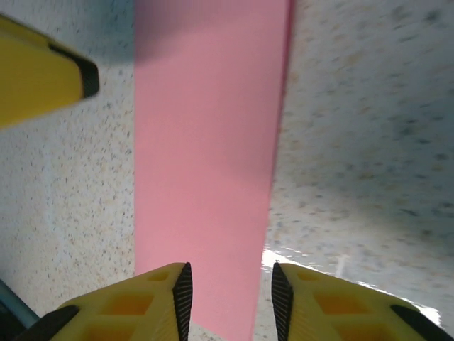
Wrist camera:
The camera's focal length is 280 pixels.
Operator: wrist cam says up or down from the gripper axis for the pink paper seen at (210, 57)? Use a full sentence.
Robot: In my own camera frame, to point at the pink paper seen at (210, 57) I have to go up.
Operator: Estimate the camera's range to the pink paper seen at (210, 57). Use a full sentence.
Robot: In this image, the depth of the pink paper seen at (210, 57) is roughly 14.6 cm.
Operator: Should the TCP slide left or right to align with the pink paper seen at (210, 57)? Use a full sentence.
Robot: From the hand's current position, the pink paper seen at (210, 57) is to the left.
